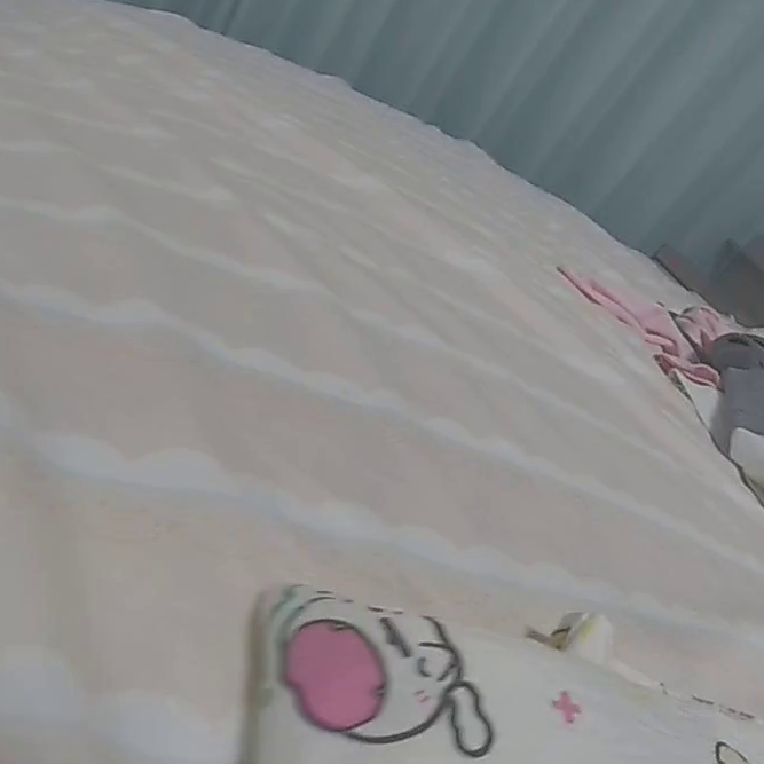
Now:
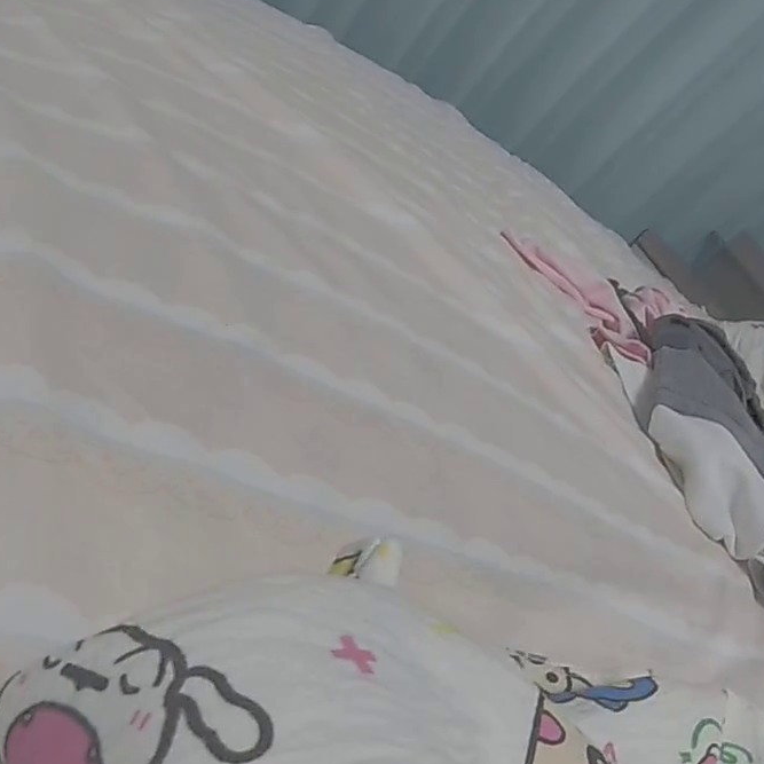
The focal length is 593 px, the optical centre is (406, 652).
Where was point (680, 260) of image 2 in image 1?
[700, 272]
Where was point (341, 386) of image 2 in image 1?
[484, 447]
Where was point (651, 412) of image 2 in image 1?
[730, 436]
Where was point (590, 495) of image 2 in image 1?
[705, 531]
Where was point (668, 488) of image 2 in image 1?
[759, 511]
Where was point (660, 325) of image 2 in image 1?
[719, 346]
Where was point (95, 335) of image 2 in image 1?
[250, 410]
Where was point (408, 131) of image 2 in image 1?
[445, 173]
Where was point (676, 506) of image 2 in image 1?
out of view
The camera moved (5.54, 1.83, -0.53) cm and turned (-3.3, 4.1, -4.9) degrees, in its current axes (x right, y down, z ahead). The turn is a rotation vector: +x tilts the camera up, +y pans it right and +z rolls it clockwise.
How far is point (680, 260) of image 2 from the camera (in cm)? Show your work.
Same point in image 1: (700, 272)
Lens distortion: too large to triangulate
Depth ~ 154.4 cm
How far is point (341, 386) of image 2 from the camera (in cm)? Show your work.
Same point in image 1: (484, 447)
Lens distortion: too large to triangulate
Depth ~ 26.0 cm
